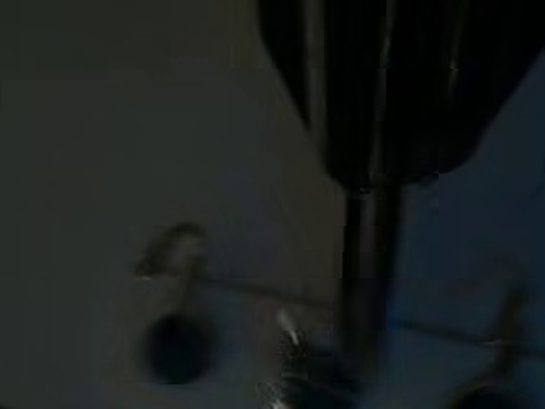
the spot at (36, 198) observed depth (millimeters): 204
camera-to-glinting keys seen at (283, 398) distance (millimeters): 159
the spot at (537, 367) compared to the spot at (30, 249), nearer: spot at (537, 367)
